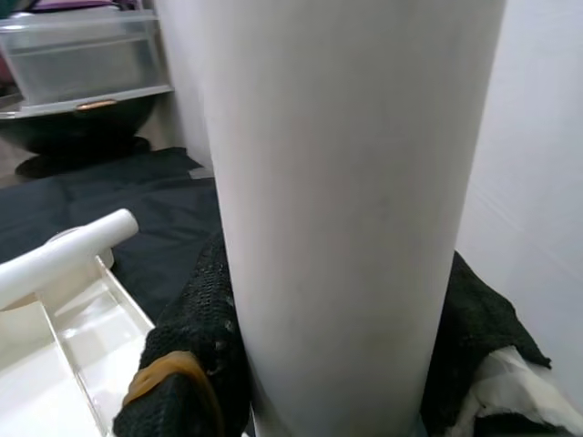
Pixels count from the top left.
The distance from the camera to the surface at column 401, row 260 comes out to 0.05 m.
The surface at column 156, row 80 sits 0.73 m from the camera.
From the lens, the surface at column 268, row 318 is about 0.05 m away.
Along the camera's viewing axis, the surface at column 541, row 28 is 0.20 m out.
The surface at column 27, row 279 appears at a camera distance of 0.28 m.
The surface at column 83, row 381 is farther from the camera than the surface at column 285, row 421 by 0.16 m.
